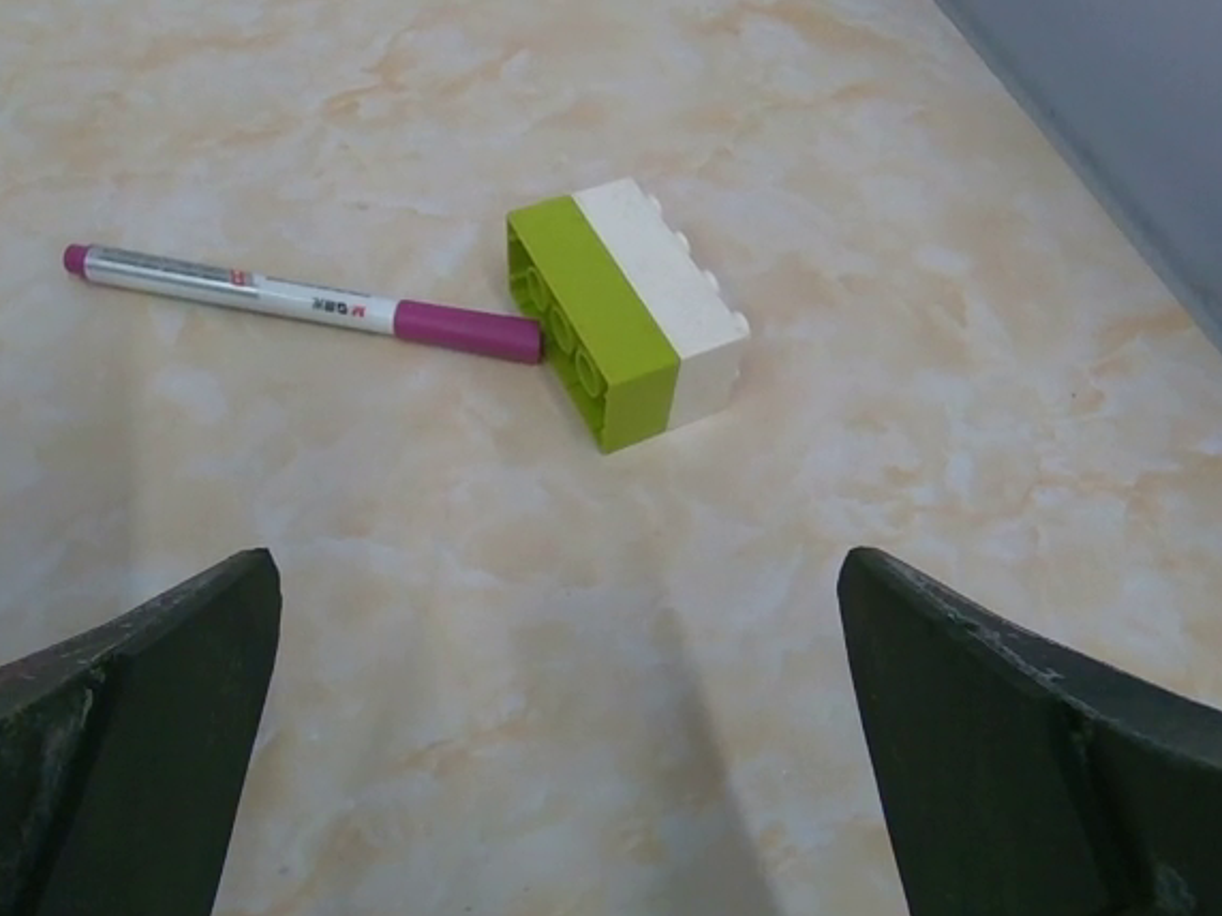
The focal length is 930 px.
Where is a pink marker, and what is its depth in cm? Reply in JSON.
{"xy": [304, 302], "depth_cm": 26.0}
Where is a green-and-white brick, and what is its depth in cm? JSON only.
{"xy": [625, 313], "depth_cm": 23.4}
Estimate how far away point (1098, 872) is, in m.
0.08
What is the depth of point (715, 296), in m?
0.24
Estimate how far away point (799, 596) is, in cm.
22.7
